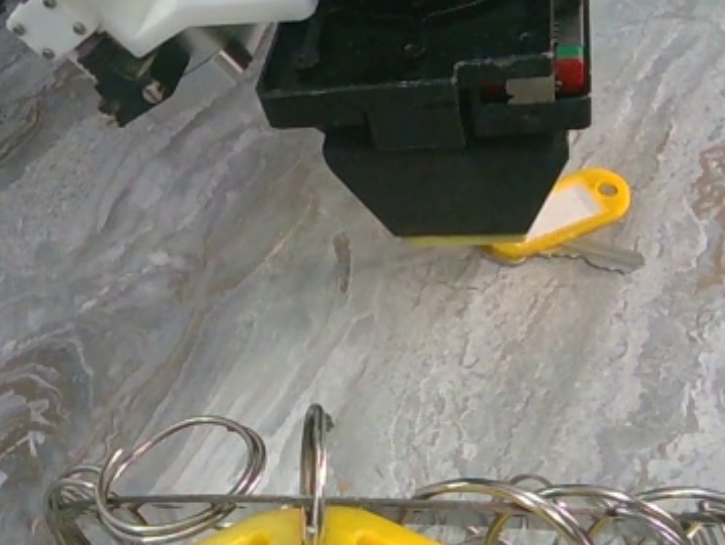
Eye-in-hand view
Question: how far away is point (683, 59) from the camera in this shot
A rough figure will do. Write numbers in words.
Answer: Twenty-nine centimetres

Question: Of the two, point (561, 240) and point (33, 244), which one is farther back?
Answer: Point (33, 244)

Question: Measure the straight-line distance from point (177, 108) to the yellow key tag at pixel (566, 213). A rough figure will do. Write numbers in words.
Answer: Seventeen centimetres

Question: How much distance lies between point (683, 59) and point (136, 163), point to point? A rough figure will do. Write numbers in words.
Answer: Twenty-one centimetres

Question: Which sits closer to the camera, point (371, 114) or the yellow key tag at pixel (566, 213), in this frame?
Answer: Point (371, 114)

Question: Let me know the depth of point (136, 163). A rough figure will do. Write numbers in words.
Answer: Thirty-two centimetres

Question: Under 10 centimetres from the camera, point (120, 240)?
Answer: No

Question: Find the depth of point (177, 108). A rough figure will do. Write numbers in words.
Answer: Thirty-three centimetres

